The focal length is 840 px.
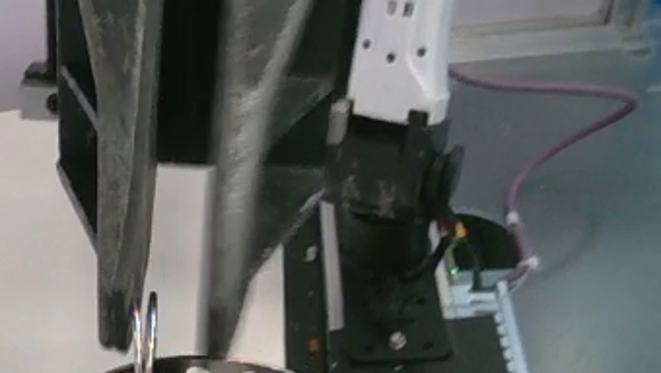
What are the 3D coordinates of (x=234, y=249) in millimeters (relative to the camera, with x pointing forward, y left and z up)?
(135, 16, -10)

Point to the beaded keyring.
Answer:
(152, 337)

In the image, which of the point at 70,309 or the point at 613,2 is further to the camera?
the point at 613,2

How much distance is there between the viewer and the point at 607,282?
653 mm

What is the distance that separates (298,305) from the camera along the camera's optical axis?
2.131ft

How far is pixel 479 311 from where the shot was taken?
63.0 centimetres

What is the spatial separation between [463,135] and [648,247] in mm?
183

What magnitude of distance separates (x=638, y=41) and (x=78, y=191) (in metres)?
0.79

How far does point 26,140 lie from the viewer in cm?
80.3

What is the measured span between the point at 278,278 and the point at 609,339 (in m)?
0.24

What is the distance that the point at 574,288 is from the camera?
650mm

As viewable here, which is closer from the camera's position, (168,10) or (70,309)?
(168,10)

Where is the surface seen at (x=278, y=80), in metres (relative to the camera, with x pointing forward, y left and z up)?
(0.147, 0.009, 0.018)

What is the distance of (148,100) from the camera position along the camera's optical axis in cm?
14.2

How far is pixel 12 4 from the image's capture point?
83.4 cm

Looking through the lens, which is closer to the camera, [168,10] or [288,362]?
[168,10]

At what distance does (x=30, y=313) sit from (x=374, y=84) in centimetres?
32.2

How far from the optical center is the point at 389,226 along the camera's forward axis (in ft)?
1.99
